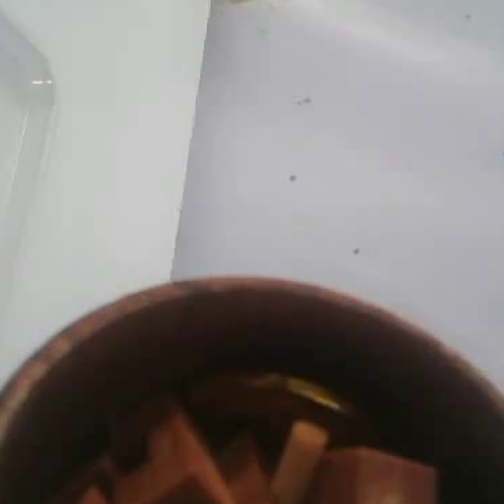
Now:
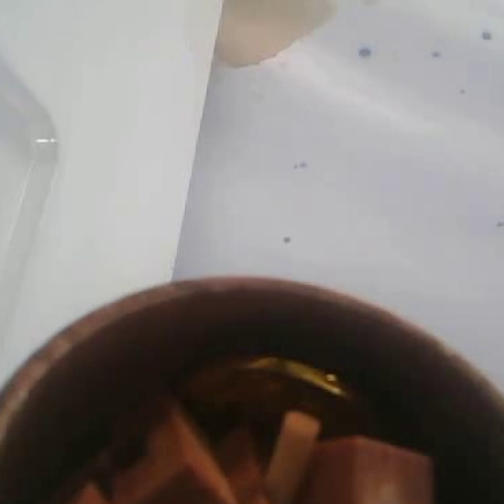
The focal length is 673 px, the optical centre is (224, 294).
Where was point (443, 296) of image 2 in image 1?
[448, 228]
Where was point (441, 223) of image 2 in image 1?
[447, 155]
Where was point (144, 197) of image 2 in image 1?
[146, 139]
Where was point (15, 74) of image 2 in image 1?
[7, 17]
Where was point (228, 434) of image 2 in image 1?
on the gripper
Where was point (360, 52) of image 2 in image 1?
out of view
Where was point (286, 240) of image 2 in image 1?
[292, 178]
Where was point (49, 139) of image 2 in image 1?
[46, 80]
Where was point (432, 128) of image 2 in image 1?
[437, 57]
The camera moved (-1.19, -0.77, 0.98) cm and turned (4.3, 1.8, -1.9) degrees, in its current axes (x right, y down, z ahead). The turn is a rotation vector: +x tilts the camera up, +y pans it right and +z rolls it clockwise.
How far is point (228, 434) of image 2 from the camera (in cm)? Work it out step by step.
Match in image 1: it moves with the camera, so can't triangulate
Depth ≈ 10.4 cm
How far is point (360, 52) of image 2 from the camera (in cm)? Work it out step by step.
Match in image 1: out of view, so can't triangulate
Depth ≈ 65.8 cm
